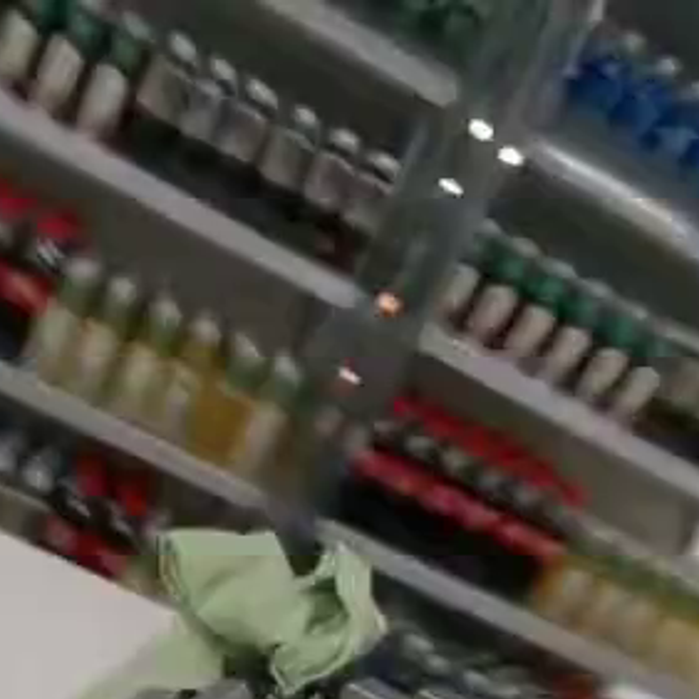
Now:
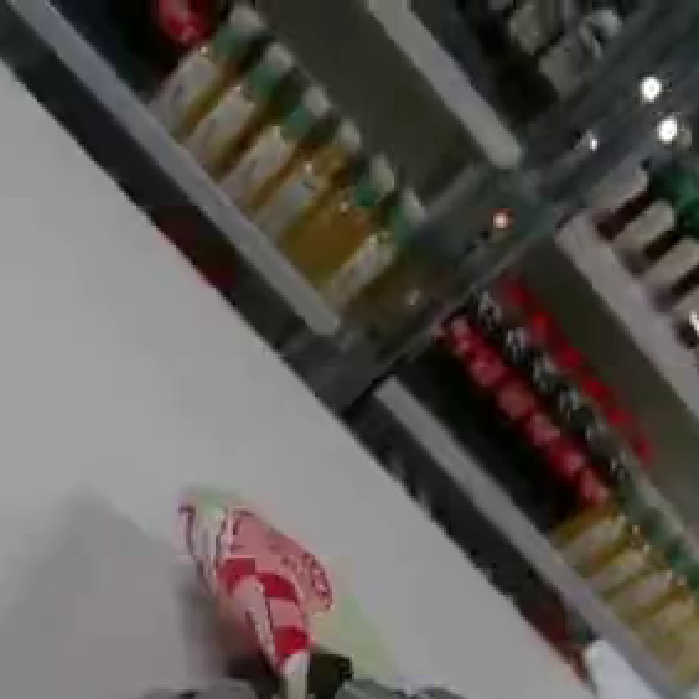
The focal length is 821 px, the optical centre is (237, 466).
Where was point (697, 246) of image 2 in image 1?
[540, 309]
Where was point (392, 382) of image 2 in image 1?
[324, 522]
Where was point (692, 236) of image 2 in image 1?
[533, 303]
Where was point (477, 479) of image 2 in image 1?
[436, 579]
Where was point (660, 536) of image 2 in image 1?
[625, 566]
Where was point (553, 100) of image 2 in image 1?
[367, 237]
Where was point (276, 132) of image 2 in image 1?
[144, 351]
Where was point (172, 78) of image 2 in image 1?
[31, 338]
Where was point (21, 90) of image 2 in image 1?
out of view
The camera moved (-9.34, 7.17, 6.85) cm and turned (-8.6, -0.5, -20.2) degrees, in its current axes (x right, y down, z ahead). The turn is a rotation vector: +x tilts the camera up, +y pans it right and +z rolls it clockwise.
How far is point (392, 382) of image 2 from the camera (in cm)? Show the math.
Match in image 1: (324, 522)
Lens distortion: small
Without the rotation = (324, 522) rotated by (8.6, 0.5, 20.2) degrees = (328, 429)
Parallax in x = 328 - 392 = -64 px
Pixels from centre = 328 - 237 = 91 px
Depth = (focal length * move right - pixels from centre * move ahead) / parallax = (821 * (-9.34) - 91 * 6.85) / (-64) = (-7668.14 - 623.35) / (-64) = -8291.49 / (-64) = 129.6 cm
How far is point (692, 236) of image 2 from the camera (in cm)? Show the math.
Match in image 1: (533, 303)
Lens distortion: small
Without the rotation = (533, 303) rotated by (8.6, 0.5, 20.2) degrees = (612, 292)
Parallax in x = 612 - 692 = -80 px
Pixels from centre = 612 - 237 = 375 px
Depth = (focal length * move right - pixels from centre * move ahead) / parallax = (821 * (-9.34) - 375 * 6.85) / (-80) = (-7668.14 - 2568.75) / (-80) = -10236.89 / (-80) = 128.0 cm
